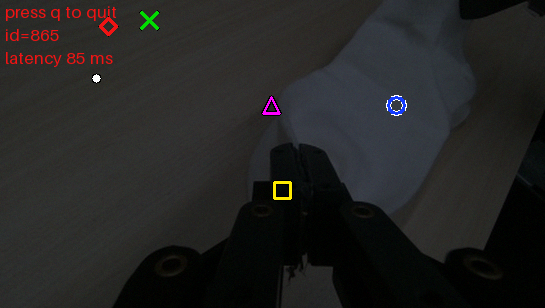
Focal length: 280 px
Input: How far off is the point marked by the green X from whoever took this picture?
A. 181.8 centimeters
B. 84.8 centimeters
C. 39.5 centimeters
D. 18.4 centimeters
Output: D
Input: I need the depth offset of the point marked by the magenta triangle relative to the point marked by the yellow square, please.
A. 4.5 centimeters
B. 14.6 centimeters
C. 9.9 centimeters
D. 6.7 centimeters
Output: C
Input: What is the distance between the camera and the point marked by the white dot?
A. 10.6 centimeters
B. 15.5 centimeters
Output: B
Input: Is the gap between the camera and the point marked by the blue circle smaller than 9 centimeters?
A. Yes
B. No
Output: B
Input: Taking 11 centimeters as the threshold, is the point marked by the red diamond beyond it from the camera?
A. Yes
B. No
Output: A
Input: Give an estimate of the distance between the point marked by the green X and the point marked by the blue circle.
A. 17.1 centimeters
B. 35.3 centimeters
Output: A
